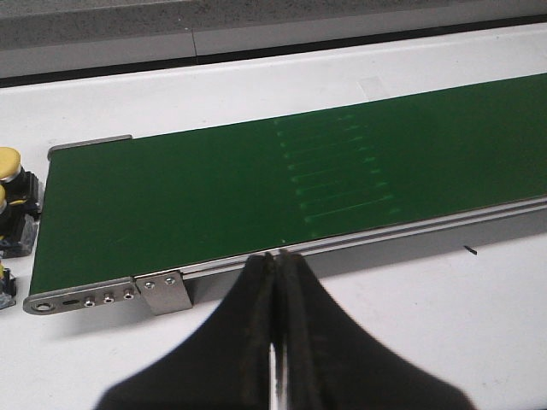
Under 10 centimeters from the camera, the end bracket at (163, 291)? no
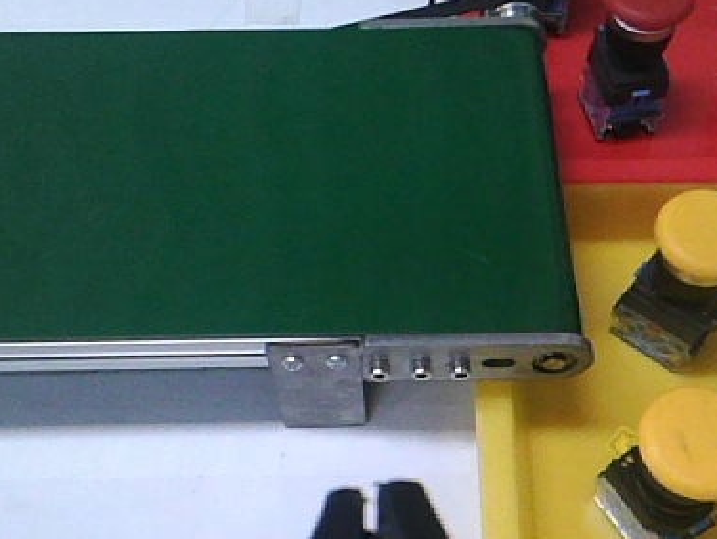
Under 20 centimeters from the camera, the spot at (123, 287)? no
